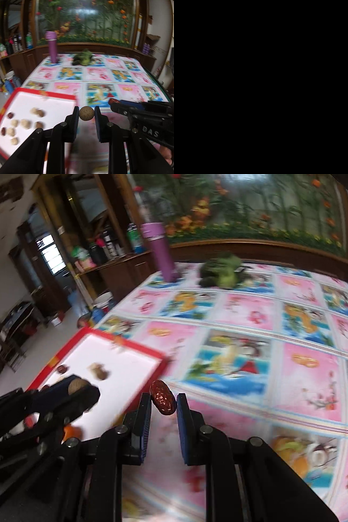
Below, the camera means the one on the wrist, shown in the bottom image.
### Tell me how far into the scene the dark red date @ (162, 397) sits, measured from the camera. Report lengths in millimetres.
Roughly 109 mm.

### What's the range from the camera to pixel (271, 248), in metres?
It's 0.853 m away.

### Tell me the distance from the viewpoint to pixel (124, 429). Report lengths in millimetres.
Looks like 73 mm.

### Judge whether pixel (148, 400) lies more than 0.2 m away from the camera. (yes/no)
No.

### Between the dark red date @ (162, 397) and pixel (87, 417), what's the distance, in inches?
roughly 7.4 in

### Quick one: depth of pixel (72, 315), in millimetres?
About 2702 mm.

